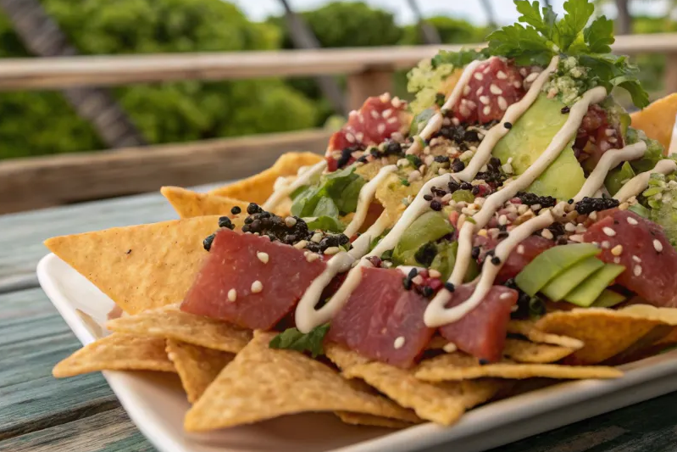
[request] What's the physical length of the diced cucumber piece located at column 552, row 265? Roughly is fine. Write numbers in words.
[reply] Twenty-five millimetres.
[request] Width of the green avocado wedge located at column 536, row 144 please. Roughly is fine. Write numbers in words.
[reply] Twenty-six millimetres.
